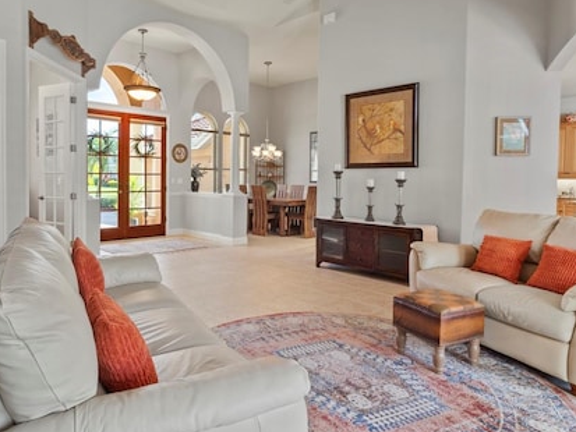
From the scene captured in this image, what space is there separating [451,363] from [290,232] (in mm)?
6574

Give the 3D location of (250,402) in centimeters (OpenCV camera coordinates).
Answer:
(-11, 53, 125)

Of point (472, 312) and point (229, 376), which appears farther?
point (472, 312)

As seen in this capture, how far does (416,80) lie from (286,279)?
2.75 meters

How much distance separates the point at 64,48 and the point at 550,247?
4.86 meters

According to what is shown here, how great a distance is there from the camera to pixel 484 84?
488 cm

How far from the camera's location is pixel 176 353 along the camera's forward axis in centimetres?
175

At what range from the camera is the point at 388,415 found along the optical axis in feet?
7.37

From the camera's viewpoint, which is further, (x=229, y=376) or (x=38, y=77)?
(x=38, y=77)

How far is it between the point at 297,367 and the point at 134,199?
752 cm

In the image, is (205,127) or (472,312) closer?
(472,312)

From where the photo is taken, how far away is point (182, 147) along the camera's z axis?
8632mm

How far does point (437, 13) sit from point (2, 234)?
504 cm

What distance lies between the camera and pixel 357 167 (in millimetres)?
5772

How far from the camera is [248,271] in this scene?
549cm

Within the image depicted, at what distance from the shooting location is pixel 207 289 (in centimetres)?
453

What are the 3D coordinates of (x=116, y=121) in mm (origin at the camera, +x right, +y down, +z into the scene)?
(-3252, -1782, 7815)

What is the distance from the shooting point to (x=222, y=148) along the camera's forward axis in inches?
403

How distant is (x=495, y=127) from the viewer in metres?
4.98

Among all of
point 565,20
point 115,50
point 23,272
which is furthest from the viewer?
point 115,50

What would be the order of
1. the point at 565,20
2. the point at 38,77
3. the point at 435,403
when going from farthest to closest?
the point at 38,77
the point at 565,20
the point at 435,403

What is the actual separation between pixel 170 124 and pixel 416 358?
699 cm

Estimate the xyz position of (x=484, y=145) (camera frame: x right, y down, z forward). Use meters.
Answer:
(2.09, -0.77, 4.95)
